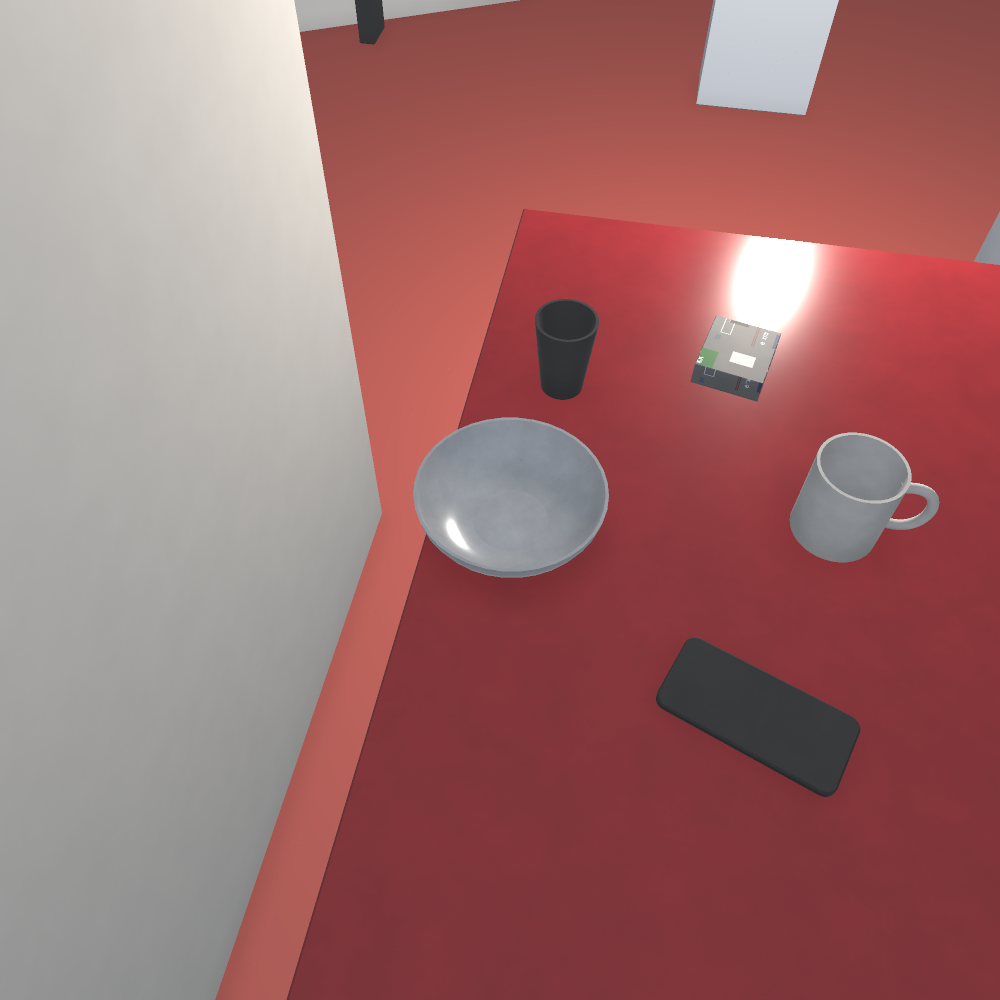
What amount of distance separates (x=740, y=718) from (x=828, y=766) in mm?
76

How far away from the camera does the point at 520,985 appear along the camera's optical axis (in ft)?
2.027

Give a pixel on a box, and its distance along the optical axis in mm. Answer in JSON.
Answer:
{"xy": [735, 358], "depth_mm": 963}

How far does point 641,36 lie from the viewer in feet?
10.152

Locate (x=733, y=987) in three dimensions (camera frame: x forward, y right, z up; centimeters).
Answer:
(61.8, 16.3, -34.1)

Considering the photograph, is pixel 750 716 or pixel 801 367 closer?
pixel 750 716

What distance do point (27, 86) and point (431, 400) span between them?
1.412 metres

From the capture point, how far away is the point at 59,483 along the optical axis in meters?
0.728

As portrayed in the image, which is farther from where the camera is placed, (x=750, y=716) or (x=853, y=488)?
(x=853, y=488)

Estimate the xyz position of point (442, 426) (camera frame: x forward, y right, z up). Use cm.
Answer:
(197.2, -12.8, 16.4)

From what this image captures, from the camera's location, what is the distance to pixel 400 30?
10.218 feet

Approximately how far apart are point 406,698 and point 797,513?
1.328 feet

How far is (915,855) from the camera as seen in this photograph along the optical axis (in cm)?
67.2

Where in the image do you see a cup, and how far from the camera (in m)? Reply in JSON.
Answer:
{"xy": [562, 354], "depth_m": 0.899}

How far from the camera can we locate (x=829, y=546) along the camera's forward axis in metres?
0.821

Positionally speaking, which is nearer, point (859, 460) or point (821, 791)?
point (821, 791)

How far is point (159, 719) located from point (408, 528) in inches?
34.23

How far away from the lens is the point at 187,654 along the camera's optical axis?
3.336 ft

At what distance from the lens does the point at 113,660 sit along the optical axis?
2.809 feet
